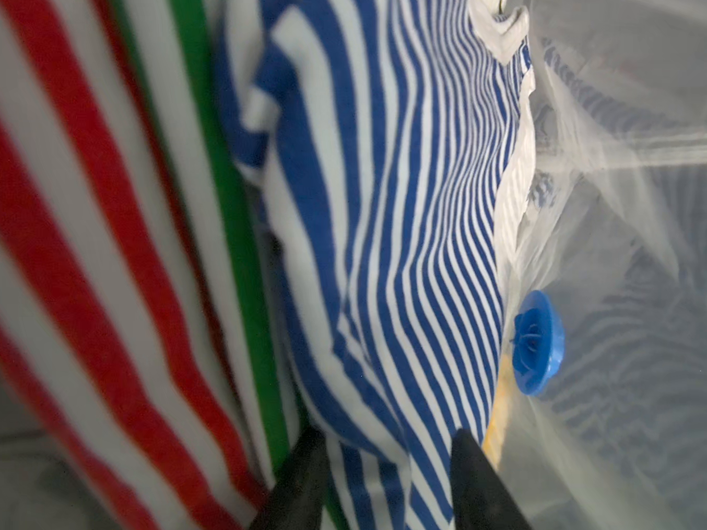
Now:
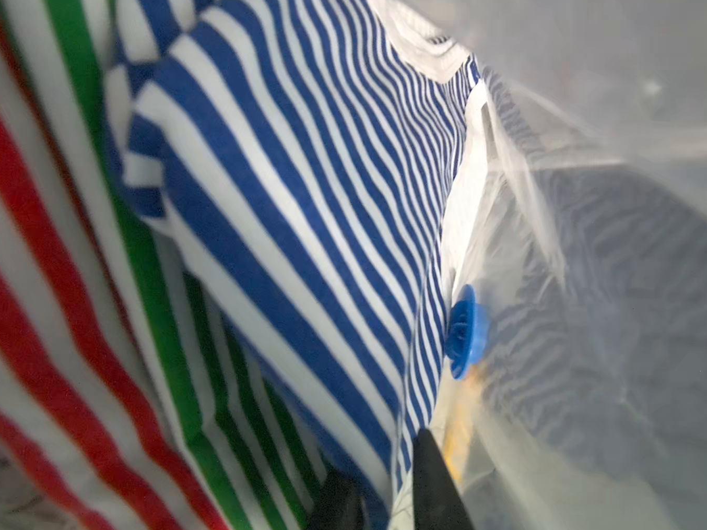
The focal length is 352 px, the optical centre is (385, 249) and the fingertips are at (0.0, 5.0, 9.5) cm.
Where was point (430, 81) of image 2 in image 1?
[495, 61]
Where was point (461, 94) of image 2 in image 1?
[516, 79]
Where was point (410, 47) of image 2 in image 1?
[482, 22]
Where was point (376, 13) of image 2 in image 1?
out of view
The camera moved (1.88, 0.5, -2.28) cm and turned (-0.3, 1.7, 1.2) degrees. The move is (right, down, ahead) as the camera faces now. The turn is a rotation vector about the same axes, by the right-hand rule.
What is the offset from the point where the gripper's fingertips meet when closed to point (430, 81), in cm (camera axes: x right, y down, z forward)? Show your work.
Match in image 1: (495, 61)
Lens distortion: small
Without the rotation = (495, 61) rotated by (0.3, -1.7, -1.2) degrees = (480, 58)
Parallax in x = 480 - 430 = 50 px
Pixels from centre = 480 - 385 = 95 px
Depth = (focal length · move right - pixels from centre · move ahead) / parallax = (352 · 1.88 - 95 · (-2.28)) / 50 = (661.76 - (-216.6)) / 50 = 878.36 / 50 = 17.6 cm
Right of the camera ≈ 2.2 cm
Down from the camera ≈ -7.9 cm
From the fingertips = (right, down, depth) - fingertips = (2.2, -7.9, 17.6) - (0.0, 5.0, 9.5) = (2.2, -12.9, 8.1) cm
Between the fingers? no
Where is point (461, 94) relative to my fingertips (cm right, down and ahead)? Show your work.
Match in image 1: (516, 79)
Lens distortion: small
Without the rotation = (516, 79) rotated by (0.3, -1.7, -1.2) degrees = (501, 76)
Parallax in x = 501 - 461 = 40 px
Pixels from centre = 501 - 385 = 116 px
Depth = (focal length · move right - pixels from centre · move ahead) / parallax = (352 · 1.88 - 116 · (-2.28)) / 40 = (661.76 - (-264.48)) / 40 = 926.24 / 40 = 23.2 cm
Right of the camera ≈ 5.0 cm
Down from the camera ≈ -9.5 cm
From the fingertips = (right, down, depth) - fingertips = (5.0, -9.5, 23.2) - (0.0, 5.0, 9.5) = (5.0, -14.5, 13.7) cm
Between the fingers? no
